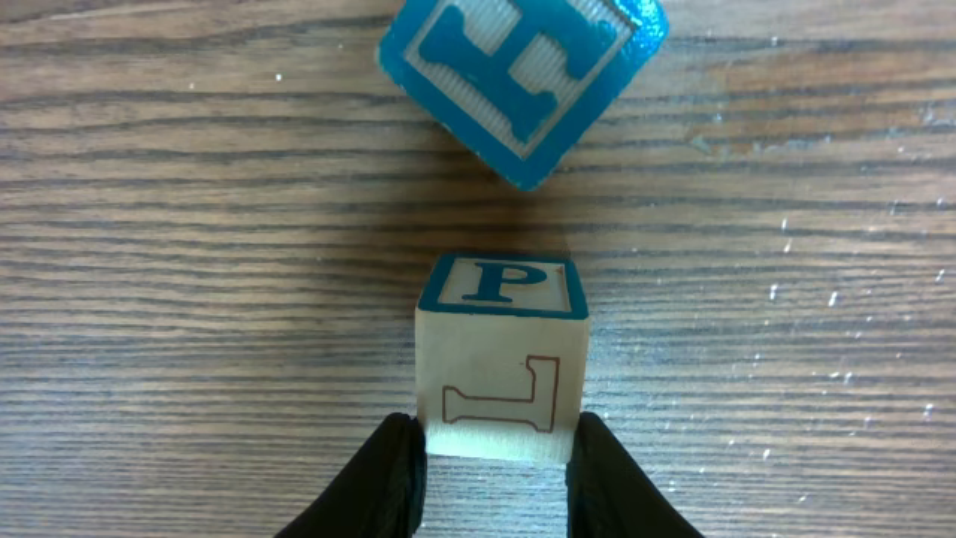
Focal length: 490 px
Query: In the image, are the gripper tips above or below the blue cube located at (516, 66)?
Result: The gripper tips appear below the blue cube located at (516, 66) in the image.
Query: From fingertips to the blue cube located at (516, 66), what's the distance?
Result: Looks like 2.7 inches.
